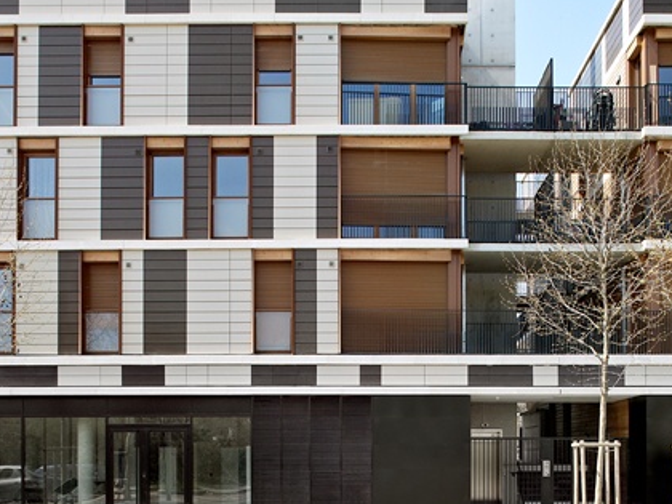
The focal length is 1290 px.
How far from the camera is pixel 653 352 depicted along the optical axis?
2881 centimetres

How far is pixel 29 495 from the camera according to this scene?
97.7ft

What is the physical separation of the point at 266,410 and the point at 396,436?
2.99 m

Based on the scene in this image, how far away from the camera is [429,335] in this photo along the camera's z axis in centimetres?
2968

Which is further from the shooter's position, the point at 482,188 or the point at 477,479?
the point at 482,188

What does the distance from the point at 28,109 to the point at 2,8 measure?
2.44 meters

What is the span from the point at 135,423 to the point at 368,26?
34.8ft

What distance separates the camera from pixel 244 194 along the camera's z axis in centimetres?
3010

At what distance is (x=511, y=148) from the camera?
31606mm

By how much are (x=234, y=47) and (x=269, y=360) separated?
24.1 feet

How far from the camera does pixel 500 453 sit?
97.1 ft

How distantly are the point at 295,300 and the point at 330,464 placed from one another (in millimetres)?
3810

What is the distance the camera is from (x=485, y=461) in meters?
29.7

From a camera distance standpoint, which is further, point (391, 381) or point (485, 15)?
point (485, 15)

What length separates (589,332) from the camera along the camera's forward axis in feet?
94.6

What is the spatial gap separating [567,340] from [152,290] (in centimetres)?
961

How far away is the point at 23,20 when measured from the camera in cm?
3031

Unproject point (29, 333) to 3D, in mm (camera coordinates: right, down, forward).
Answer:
(-6984, 1858, 29911)

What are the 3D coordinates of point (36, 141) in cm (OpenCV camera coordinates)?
(-697, -258, 3037)

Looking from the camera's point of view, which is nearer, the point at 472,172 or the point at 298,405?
the point at 298,405

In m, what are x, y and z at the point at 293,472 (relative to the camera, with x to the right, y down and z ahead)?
(-0.95, 4.97, 29.22)
